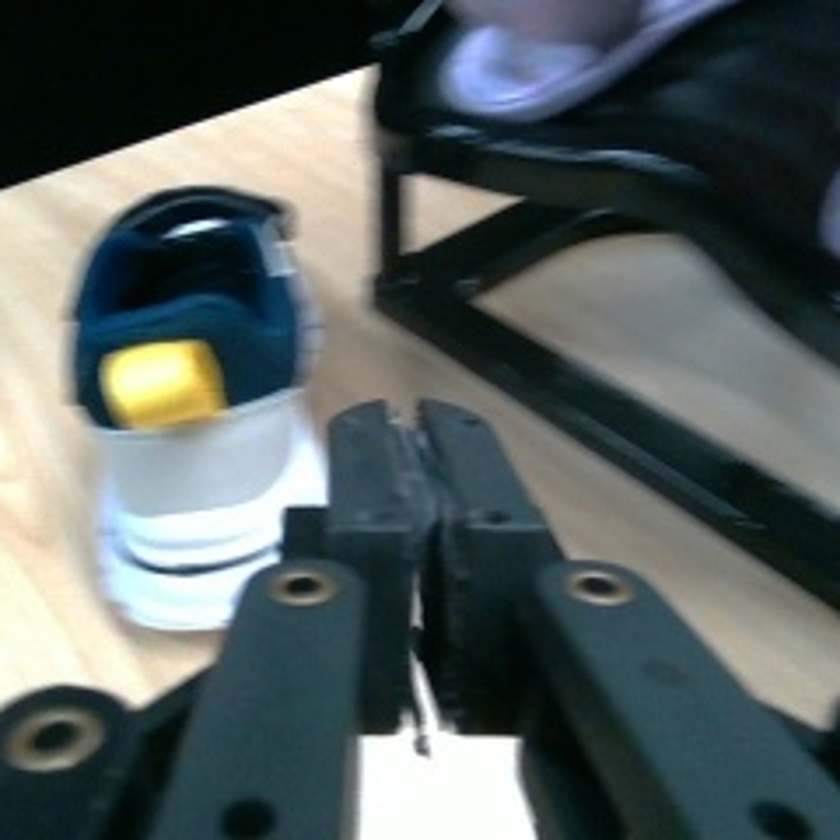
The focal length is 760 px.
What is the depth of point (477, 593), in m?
0.08
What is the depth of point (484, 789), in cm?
20.8
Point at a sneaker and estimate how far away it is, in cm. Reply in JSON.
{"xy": [197, 327], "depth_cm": 19.9}
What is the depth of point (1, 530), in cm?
28.4
